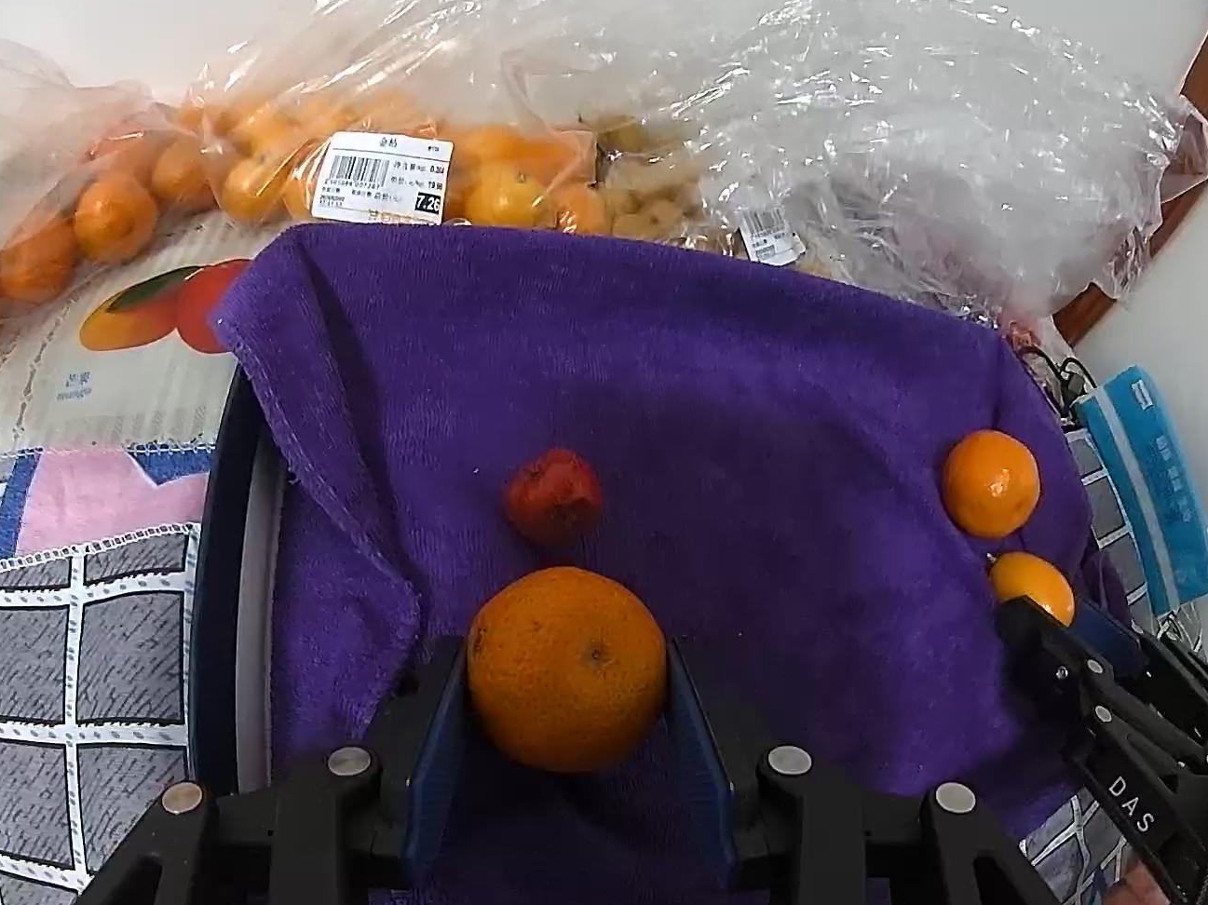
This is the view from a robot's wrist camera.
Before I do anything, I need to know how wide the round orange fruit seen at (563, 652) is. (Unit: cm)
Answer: 3.8 cm
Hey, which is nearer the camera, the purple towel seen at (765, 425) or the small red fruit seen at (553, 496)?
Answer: the small red fruit
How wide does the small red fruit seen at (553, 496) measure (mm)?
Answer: 24 mm
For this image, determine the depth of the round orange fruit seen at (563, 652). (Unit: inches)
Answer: 4.0 in
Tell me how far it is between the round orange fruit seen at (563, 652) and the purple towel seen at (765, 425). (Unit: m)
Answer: 0.124 m
